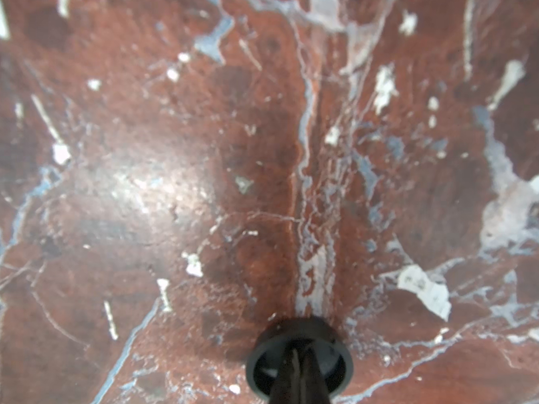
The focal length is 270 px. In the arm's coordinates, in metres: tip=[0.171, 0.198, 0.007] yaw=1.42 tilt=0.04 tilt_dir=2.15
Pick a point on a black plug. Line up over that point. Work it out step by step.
Black plug: pixel (261, 354)
Spot straight below the gripper: (298, 354)
Offset right in the picture ≈ -0.011 m
Offset up in the picture ≈ 0.007 m
Picture right, in the arm's axes = (cos(yaw), sin(yaw)) = (cos(1.42), sin(1.42)) = (0.150, 0.989)
Picture up, in the arm's axes = (-sin(yaw), cos(yaw)) = (-0.989, 0.150)
Move = offset right × picture right + offset up × picture up = -0.011 × (0.150, 0.989) + 0.007 × (-0.989, 0.150) = (-0.009, -0.010) m
New position = tip + move = (0.171, 0.198) + (-0.009, -0.010) = (0.162, 0.188) m
Length of the move = √((-0.009)² + (-0.010)²) = 0.013 m
Already lined up (within 0.02 m)? 0.013 < 0.02, so yes
